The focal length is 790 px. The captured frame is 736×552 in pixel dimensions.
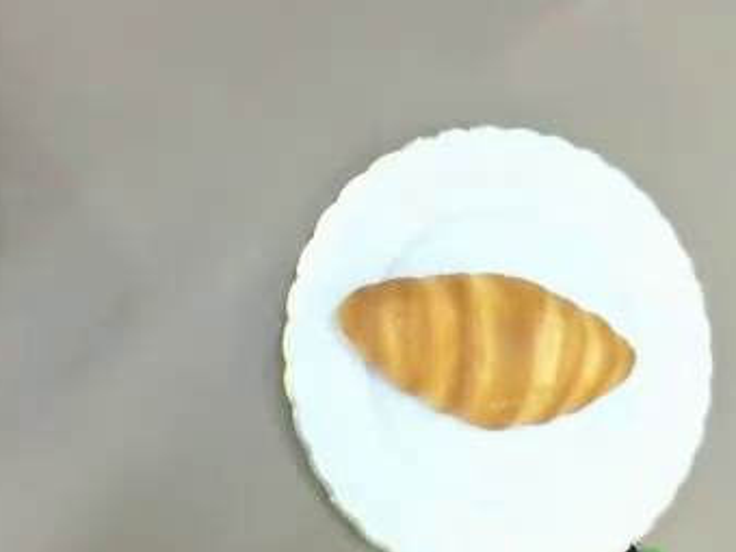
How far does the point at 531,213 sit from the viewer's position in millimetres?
386

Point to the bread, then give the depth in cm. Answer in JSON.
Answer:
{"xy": [488, 347], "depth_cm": 33.5}

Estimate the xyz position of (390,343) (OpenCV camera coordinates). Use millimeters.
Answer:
(10, 29, 337)

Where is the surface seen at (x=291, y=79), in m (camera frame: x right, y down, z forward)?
(-0.037, -0.098, 0.379)

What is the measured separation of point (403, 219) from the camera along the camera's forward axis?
1.206ft

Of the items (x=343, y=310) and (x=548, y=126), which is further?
(x=548, y=126)

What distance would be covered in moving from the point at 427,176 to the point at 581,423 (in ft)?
0.47

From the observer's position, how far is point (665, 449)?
38.0 centimetres

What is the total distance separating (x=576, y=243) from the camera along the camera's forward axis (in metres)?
0.39

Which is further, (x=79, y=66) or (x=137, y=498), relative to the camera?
(x=79, y=66)

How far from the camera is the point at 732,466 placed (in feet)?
1.33

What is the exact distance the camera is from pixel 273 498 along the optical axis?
342 mm

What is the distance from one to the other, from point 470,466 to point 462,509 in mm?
21

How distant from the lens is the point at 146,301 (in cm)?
34.4

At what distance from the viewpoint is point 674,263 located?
0.40 meters

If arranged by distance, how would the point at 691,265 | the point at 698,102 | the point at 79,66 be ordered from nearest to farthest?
the point at 79,66 → the point at 691,265 → the point at 698,102

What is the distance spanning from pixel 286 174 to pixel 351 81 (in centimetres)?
6.0

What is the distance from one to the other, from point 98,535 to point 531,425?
0.20 meters
